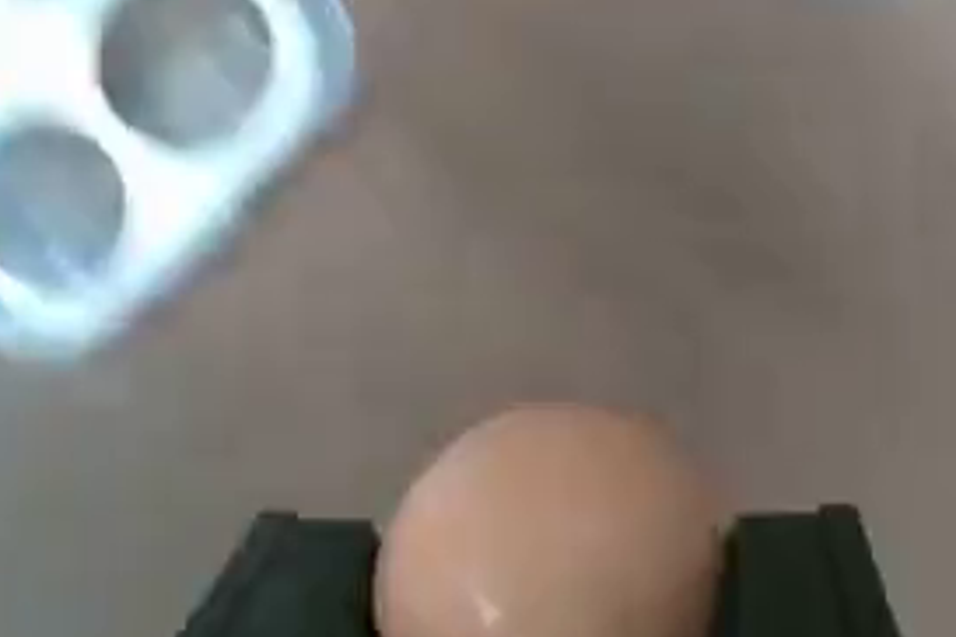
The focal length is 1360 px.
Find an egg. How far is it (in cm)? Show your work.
Pixel: (551, 547)
Opposite edges: (374, 596), (710, 619)
Size in pixels = √((710 − 374)² + (619 − 596)²) = 337 px
True size ≈ 3.3 cm
Distance = focal length × true size ÷ size in pixels = 1360 × 3.3 ÷ 337 = 13.3 cm
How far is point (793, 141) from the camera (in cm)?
29.7
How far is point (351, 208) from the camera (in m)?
0.311
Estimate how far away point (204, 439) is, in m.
0.326
